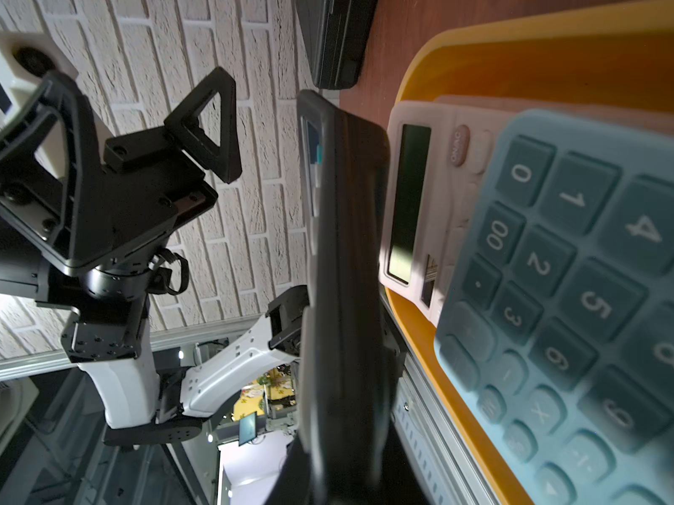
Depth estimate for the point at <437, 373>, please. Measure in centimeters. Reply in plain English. 16.3cm or so.
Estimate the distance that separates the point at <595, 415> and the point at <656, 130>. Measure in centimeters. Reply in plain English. I'd say 6.9cm.
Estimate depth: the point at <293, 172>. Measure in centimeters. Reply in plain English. 62.2cm.
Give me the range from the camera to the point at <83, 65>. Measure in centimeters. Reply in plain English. I'd say 45.0cm.
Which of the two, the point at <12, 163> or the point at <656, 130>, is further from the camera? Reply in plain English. It's the point at <12, 163>.
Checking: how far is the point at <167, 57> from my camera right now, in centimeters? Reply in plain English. Depth: 47.2cm.
